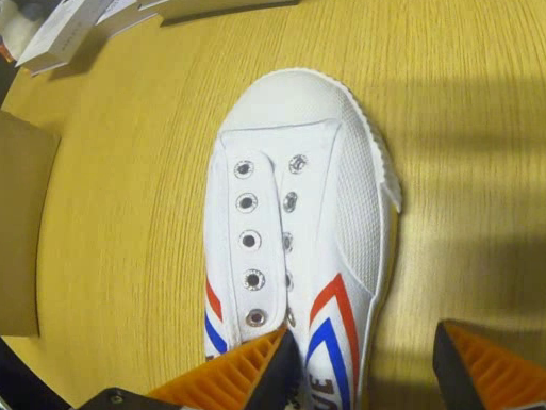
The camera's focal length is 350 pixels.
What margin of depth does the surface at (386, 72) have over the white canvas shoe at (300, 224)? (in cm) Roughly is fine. 5cm
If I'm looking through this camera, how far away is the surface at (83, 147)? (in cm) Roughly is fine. 33cm
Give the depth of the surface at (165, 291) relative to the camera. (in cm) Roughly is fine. 23cm
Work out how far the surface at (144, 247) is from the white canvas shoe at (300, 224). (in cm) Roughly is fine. 16cm
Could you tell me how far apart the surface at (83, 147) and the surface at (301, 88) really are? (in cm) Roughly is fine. 28cm
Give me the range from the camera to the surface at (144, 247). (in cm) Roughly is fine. 25cm
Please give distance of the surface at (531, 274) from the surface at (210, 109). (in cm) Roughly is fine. 24cm
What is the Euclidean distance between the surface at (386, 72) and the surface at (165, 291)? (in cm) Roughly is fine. 22cm
